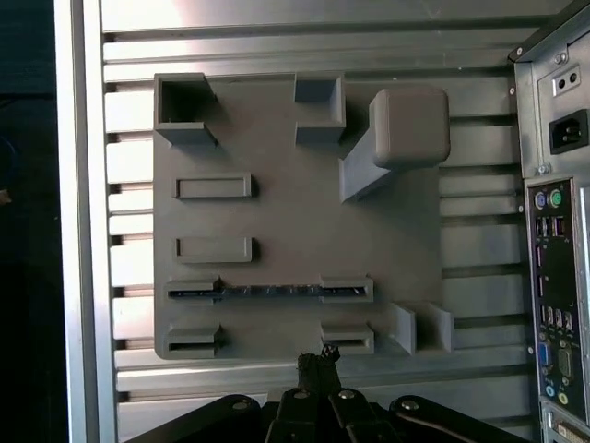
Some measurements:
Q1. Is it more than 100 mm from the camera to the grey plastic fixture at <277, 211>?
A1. Yep

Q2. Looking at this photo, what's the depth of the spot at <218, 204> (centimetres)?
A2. The depth is 27.4 cm.

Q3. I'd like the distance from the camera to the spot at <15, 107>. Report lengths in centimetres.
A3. That's 108.7 cm.

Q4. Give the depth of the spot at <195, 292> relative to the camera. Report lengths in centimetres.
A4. I'd estimate 25.1 cm.

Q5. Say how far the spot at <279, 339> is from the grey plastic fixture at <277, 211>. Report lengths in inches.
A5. Looks like 3.8 in.

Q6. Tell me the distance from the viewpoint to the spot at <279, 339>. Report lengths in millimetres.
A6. 273 mm, roughly.

